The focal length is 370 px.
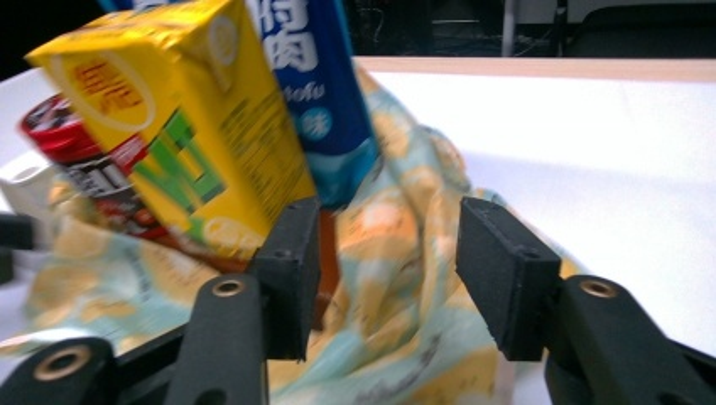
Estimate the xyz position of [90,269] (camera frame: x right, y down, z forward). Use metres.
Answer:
(-0.151, 0.038, 0.207)

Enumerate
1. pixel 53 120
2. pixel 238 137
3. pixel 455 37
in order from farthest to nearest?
pixel 455 37
pixel 53 120
pixel 238 137

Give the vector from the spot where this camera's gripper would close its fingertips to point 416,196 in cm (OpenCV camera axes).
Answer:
(1.9, -0.9, 5.9)

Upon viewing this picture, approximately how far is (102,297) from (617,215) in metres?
0.309

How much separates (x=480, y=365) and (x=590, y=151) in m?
0.207

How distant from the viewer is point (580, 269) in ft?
0.659

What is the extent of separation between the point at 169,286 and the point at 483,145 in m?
0.249

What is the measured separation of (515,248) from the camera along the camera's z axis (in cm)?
7.4

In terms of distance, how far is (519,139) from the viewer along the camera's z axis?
301 millimetres

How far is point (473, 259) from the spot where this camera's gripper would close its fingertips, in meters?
0.030

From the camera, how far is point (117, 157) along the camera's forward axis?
0.147m

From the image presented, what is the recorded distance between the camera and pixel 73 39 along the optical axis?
11.7 cm

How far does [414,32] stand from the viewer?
1.792 m

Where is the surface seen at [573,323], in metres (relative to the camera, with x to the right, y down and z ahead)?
(0.037, 0.021, 0.062)

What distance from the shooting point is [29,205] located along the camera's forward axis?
0.241 meters

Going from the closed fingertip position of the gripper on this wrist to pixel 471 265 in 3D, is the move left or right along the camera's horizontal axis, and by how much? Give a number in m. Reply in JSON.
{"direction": "right", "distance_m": 0.020}

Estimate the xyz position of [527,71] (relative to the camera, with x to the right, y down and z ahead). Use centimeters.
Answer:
(18.9, -14.4, 40.4)

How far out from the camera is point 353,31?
181.1cm

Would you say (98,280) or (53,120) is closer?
(53,120)

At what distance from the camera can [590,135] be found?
11.32 inches

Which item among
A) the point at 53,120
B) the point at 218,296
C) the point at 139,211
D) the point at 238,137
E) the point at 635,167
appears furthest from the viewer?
the point at 635,167

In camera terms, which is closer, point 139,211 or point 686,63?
point 139,211

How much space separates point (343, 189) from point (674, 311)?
0.578 feet

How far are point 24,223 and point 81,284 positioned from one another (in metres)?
0.061

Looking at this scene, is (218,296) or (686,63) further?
(686,63)

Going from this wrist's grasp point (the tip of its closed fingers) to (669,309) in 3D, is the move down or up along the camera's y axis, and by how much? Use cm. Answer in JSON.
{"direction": "down", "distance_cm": 4.7}

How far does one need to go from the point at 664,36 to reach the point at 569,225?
890 mm
